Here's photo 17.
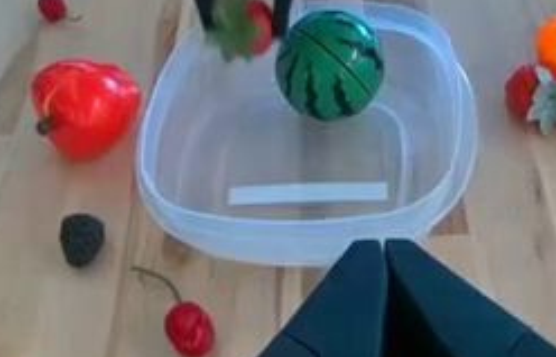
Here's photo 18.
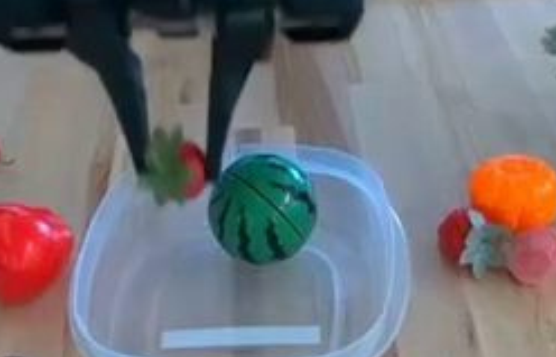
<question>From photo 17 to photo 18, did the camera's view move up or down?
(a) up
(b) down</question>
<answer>(a) up</answer>
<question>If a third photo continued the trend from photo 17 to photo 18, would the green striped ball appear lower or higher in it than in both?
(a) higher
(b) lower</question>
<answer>(b) lower</answer>
